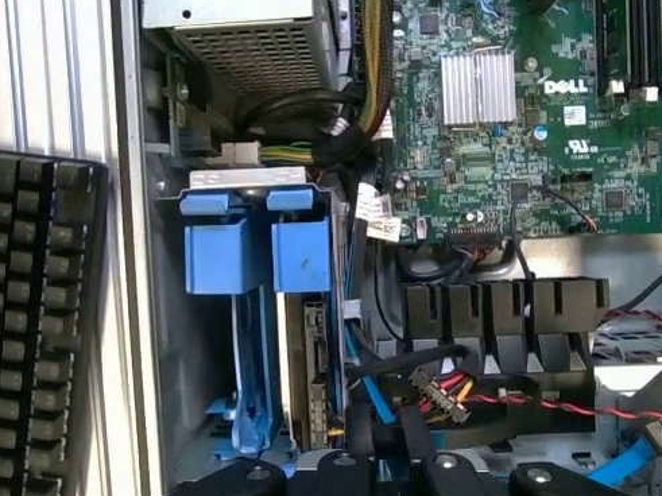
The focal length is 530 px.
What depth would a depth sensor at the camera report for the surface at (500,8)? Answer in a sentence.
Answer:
I'd estimate 13.0 inches.
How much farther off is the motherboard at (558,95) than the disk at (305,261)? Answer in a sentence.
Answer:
Depth difference is 5.0 inches.
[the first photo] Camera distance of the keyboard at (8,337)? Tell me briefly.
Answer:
13.7 inches or so.
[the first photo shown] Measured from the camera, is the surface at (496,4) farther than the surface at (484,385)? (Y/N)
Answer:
Y
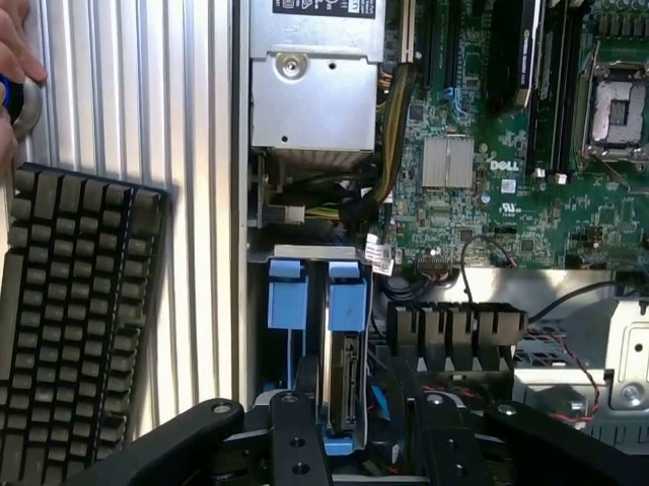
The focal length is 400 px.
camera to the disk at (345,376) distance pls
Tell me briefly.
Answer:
Estimated at 9.3 inches.
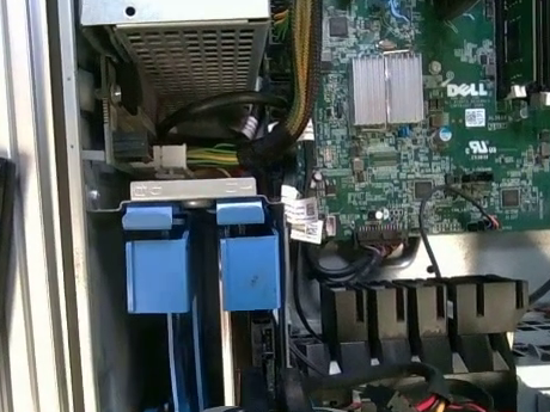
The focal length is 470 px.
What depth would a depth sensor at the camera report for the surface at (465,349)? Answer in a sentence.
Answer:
Its depth is about 9.4 inches.
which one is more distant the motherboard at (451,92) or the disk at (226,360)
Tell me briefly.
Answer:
the motherboard
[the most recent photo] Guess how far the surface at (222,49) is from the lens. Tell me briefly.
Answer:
Maybe 7.3 inches.
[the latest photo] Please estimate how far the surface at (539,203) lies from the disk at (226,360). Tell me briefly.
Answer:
Best guess: 10.0 inches.
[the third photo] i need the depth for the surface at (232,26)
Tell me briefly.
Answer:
Around 6.4 inches.
